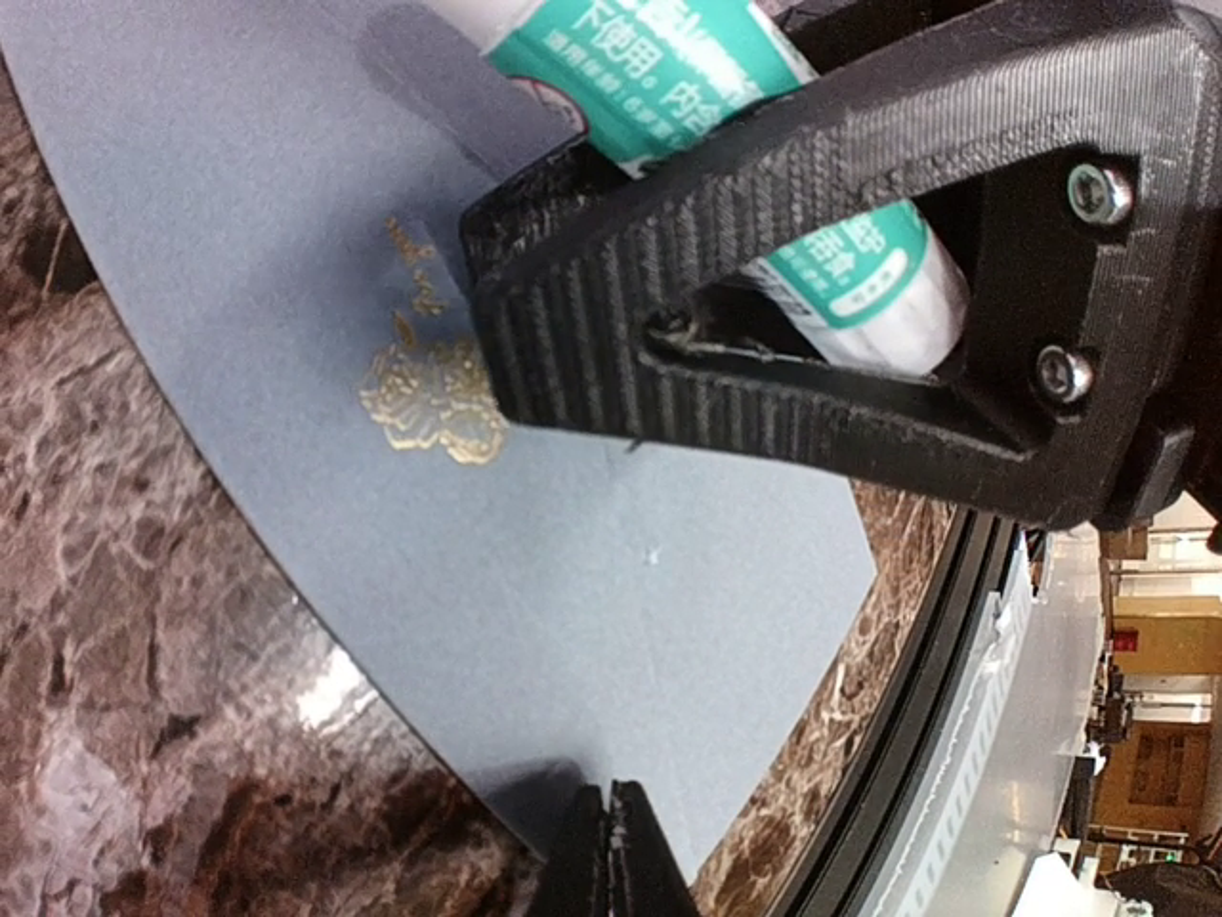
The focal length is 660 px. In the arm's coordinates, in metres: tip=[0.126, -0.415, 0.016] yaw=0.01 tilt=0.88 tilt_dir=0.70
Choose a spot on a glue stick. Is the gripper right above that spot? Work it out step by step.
Glue stick: at (642, 75)
Where the gripper would land: (588, 799)
Offset right in the image ≈ -0.030 m (measured parallel to the ground, though from here the point appears right of the landing spot)
Offset up in the image ≈ 0.083 m
Image right, in the arm's axes = (cos(yaw), sin(yaw)) = (cos(0.01), sin(0.01)) = (1.000, 0.010)
Image up, in the arm's axes = (-sin(yaw), cos(yaw)) = (-0.010, 1.000)
Move = offset right * image right + offset up * image up = -0.030 * (1.000, 0.010) + 0.083 * (-0.010, 1.000) = (-0.031, 0.083) m
New position = tip + move = (0.126, -0.415) + (-0.031, 0.083) = (0.095, -0.332) m
Distance to move = sqrt((-0.031)^2 + 0.083^2) = 0.089 m
Lined up (within 0.02 m)? 0.089 >= 0.02, so no
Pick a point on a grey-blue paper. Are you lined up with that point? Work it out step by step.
Grey-blue paper: at (575, 610)
Where the gripper would land: (588, 799)
Offset right in the image ≈ -0.003 m
Offset up in the image ≈ 0.032 m
Image right, in the arm's axes = (cos(yaw), sin(yaw)) = (cos(0.01), sin(0.01)) = (1.000, 0.010)
Image up, in the arm's axes = (-sin(yaw), cos(yaw)) = (-0.010, 1.000)
Move = offset right * image right + offset up * image up = -0.003 * (1.000, 0.010) + 0.032 * (-0.010, 1.000) = (-0.003, 0.032) m
New position = tip + move = (0.126, -0.415) + (-0.003, 0.032) = (0.123, -0.383) m
Distance to move = sqrt((-0.003)^2 + 0.032^2) = 0.032 m
Lined up (within 0.02 m)? 0.032 >= 0.02, so no
